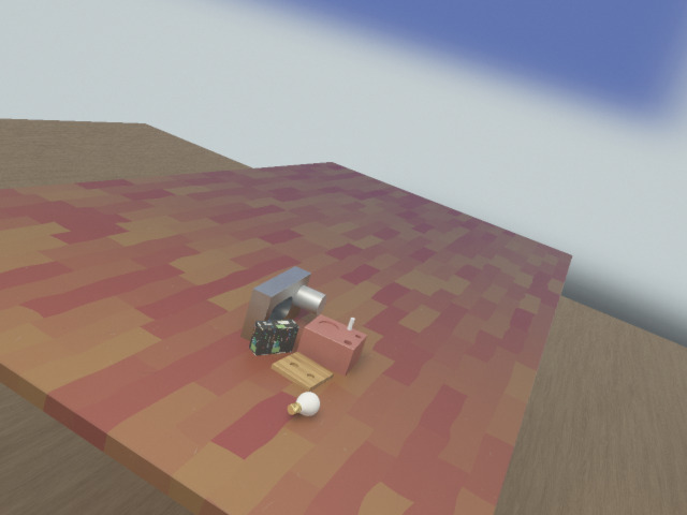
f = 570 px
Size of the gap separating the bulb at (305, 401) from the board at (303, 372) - 3.8 cm
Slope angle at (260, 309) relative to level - 90 deg
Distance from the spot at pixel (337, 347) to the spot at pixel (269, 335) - 10.8 cm
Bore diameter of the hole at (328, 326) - 3.4 cm
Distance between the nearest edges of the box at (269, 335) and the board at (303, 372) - 1.0 cm
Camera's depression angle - 19 deg
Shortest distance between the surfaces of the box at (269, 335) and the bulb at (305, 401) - 12.8 cm
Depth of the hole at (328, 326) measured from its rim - 0.3 cm
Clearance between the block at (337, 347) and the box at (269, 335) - 0.7 cm
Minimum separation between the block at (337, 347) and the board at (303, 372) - 0.5 cm
